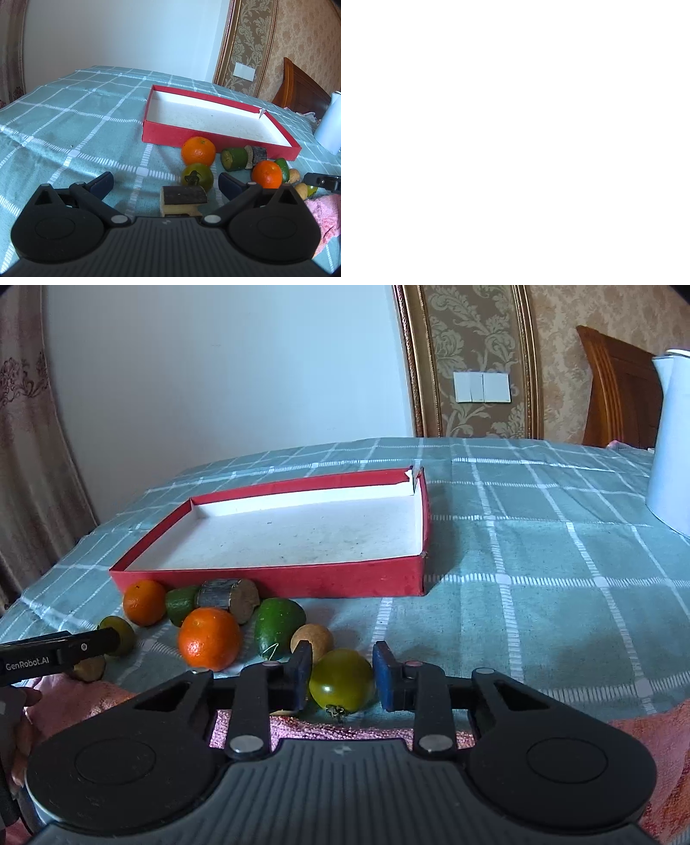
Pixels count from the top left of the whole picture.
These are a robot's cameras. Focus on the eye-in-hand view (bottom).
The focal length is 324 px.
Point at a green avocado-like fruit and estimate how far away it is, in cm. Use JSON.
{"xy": [278, 626], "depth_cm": 19.5}
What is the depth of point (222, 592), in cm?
22.1
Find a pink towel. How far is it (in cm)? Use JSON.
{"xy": [345, 728], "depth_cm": 14.4}
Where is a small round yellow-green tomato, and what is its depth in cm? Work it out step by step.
Position in the image: (342, 678)
Endpoints: (340, 647), (342, 710)
Span in pixels = √((342 − 340)² + (710 − 647)²) = 63 px
Physical span ≈ 2.9 cm
Depth = focal length × physical span / span in pixels = 324 × 2.9 / 63 = 14.9 cm
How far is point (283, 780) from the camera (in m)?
0.046
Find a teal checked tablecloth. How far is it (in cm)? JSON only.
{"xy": [538, 561], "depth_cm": 23.8}
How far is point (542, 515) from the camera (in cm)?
29.9
